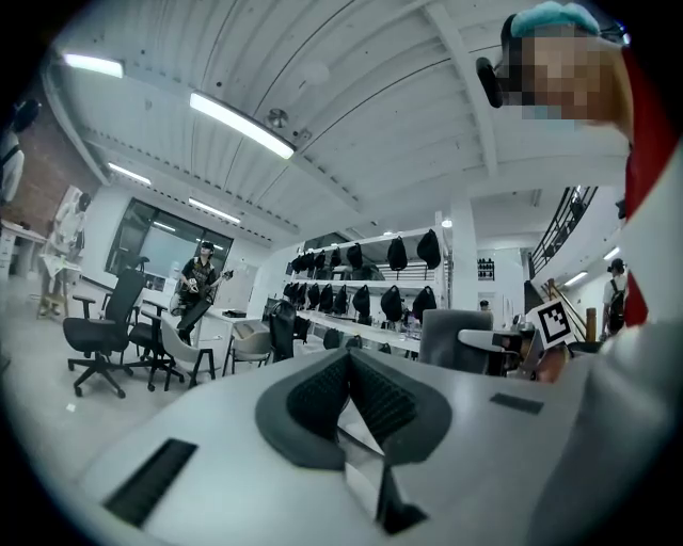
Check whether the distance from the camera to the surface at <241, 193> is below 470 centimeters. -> Yes
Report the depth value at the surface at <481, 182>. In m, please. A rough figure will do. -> The distance from the camera to the surface at <481, 182> is 1.35 meters.
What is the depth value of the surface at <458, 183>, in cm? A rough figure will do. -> Looking through the camera, the surface at <458, 183> is about 151 centimeters away.
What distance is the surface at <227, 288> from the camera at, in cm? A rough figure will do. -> Looking through the camera, the surface at <227, 288> is about 401 centimeters away.
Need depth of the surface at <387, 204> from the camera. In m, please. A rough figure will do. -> The surface at <387, 204> appears at a camera distance of 2.37 meters.
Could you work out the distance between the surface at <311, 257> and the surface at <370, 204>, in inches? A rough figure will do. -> The distance from the surface at <311, 257> to the surface at <370, 204> is 53 inches.
